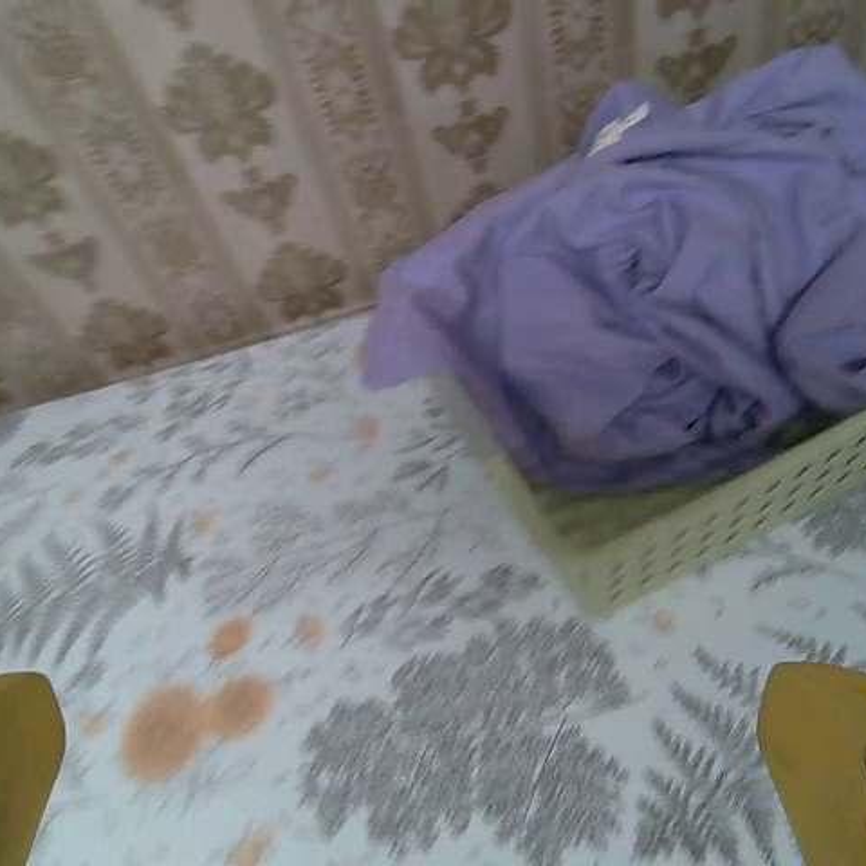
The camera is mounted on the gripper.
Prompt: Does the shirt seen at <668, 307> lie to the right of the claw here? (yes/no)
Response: yes

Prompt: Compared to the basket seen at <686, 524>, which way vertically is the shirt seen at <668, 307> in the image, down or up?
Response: up

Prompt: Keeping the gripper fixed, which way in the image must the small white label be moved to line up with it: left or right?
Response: left

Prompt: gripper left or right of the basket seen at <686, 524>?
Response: left

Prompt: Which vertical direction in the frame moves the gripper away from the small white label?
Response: down

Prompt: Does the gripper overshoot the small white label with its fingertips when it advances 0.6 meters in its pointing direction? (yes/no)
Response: yes

